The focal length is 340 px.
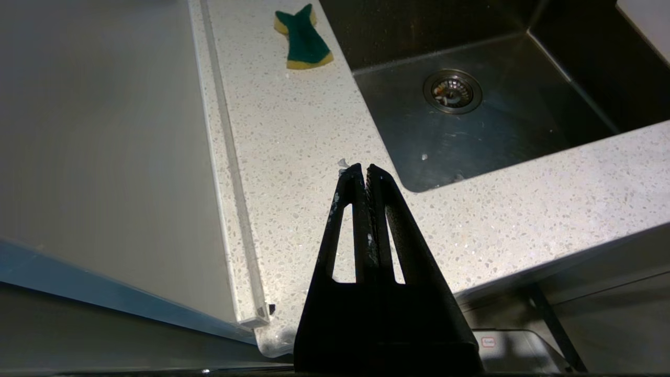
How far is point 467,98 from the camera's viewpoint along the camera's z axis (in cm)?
67.1

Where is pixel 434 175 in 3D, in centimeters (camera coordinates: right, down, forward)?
(17.0, -3.3, 59.7)

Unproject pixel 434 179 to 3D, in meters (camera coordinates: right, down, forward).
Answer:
(0.169, -0.025, 0.594)

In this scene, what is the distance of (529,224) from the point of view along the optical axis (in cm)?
30.6

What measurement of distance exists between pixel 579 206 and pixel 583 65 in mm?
500

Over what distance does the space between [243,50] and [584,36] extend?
64.1cm

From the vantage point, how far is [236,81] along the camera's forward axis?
15.60 inches

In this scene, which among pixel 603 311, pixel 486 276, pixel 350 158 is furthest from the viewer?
pixel 603 311

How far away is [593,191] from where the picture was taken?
333 millimetres

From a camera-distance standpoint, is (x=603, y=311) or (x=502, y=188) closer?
(x=502, y=188)

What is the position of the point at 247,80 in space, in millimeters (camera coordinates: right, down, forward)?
(-105, -133, 398)

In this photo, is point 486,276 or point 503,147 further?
point 503,147

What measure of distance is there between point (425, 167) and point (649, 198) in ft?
1.042

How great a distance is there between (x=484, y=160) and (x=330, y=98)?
0.351 metres

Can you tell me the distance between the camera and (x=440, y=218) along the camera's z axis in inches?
12.13

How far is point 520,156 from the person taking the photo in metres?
0.603

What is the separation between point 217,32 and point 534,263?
0.444 metres

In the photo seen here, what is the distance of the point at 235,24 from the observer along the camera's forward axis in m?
0.445

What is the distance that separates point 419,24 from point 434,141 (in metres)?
0.235

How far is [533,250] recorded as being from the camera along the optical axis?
0.292 metres

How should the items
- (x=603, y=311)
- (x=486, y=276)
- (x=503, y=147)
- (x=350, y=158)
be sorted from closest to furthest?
(x=486, y=276)
(x=350, y=158)
(x=503, y=147)
(x=603, y=311)

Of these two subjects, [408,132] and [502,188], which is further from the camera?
[408,132]

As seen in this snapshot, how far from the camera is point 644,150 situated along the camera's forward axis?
1.173 ft
